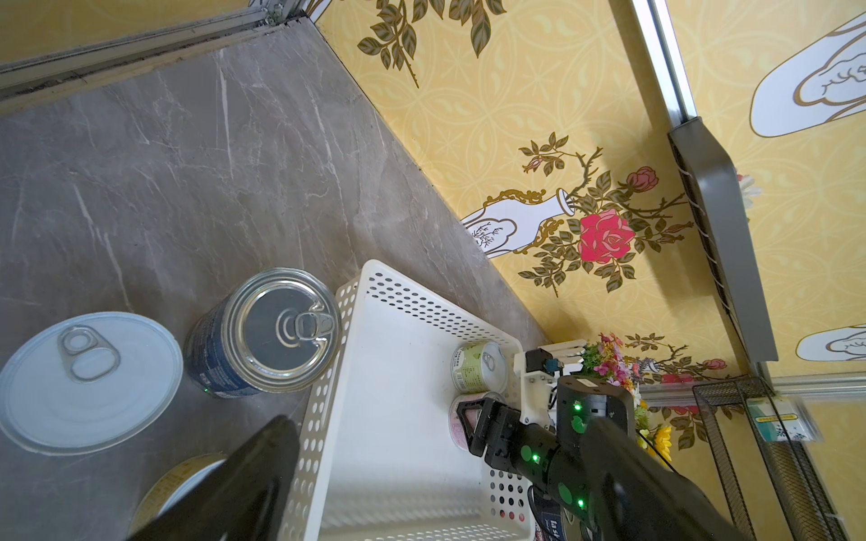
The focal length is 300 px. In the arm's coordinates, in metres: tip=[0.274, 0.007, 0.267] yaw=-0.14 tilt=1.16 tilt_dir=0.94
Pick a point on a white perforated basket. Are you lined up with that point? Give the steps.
White perforated basket: pixel (386, 479)
Going straight down, the gripper lands at: (204, 430)
Offset right in the picture: about 0.198 m
Offset up in the picture: about -0.050 m
Picture right, in the arm's axes = (cos(yaw), sin(yaw)) = (cos(-0.14), sin(-0.14)) = (0.990, -0.140)
Picture up, in the arm's axes = (-sin(yaw), cos(yaw)) = (0.140, 0.990)
Move = offset right * picture right + offset up * picture up = 0.198 * (0.990, -0.140) + (-0.050) * (0.140, 0.990) = (0.189, -0.077) m
New position = tip + move = (0.274, 0.007) + (0.189, -0.077) = (0.463, -0.070) m
Length of the move = sqrt(0.189^2 + (-0.077)^2) = 0.204 m
Lined up (within 0.02 m)? 0.204 >= 0.02, so no
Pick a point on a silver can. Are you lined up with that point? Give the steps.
Silver can: pixel (263, 342)
Going straight down, the gripper lands at: (204, 430)
Offset right in the picture: about -0.005 m (as if seen from straight overhead; perspective puts the point's pixel right of the landing spot)
Offset up in the picture: about 0.051 m
Picture right, in the arm's axes = (cos(yaw), sin(yaw)) = (cos(-0.14), sin(-0.14)) = (0.990, -0.140)
Picture up, in the arm's axes = (-sin(yaw), cos(yaw)) = (0.140, 0.990)
Move = offset right * picture right + offset up * picture up = -0.005 * (0.990, -0.140) + 0.051 * (0.140, 0.990) = (0.002, 0.051) m
New position = tip + move = (0.274, 0.007) + (0.002, 0.051) = (0.276, 0.058) m
Length of the move = sqrt(0.002^2 + 0.051^2) = 0.051 m
Lined up (within 0.02 m)? 0.051 >= 0.02, so no
